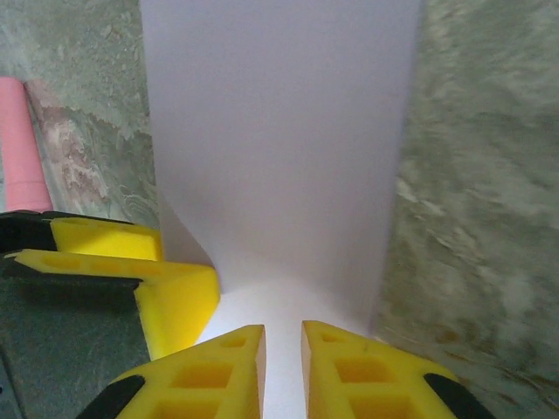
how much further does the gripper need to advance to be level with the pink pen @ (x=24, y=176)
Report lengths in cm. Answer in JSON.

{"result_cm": 21.2}

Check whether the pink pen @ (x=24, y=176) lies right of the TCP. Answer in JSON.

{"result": false}

